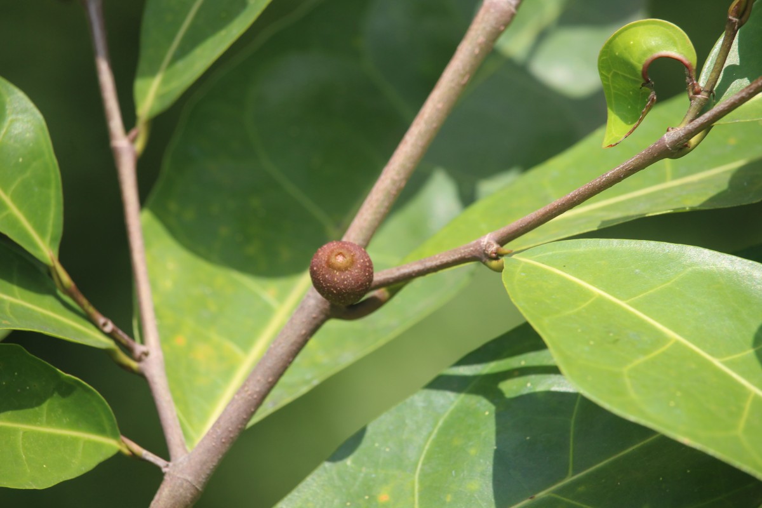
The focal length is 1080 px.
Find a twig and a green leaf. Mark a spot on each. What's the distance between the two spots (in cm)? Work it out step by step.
Twig: pixel (95, 313), depth ≈ 18.9 cm
Green leaf: pixel (635, 71), depth ≈ 15.6 cm
Offset in the image plane ≈ 9.4 cm
Depth offset = 18.9 − 15.6 = 3.3 cm
Total distance = √(offset in the image plane² + depth offset²) = √(9.4² + 3.3²) = 10.0 cm
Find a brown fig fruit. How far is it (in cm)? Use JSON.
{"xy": [341, 272], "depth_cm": 16.5}
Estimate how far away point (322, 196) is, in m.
0.24
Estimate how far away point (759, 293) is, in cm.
15.3
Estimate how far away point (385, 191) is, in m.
0.19
